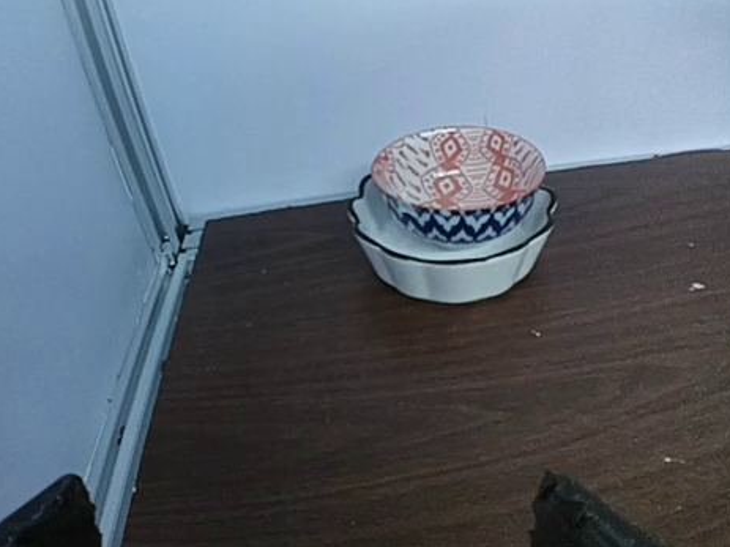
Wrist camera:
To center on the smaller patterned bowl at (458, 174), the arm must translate right.
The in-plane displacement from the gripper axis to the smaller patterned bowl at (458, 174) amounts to 4.2 inches to the right and 1.1 inches down.
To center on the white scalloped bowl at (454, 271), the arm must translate right.
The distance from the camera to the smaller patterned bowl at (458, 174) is 15.4 inches.
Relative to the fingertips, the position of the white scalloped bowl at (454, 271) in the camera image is higher.
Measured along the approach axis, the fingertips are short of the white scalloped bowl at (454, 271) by 8.3 inches.
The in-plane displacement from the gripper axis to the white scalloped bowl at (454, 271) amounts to 3.2 inches to the right and 2.2 inches down.
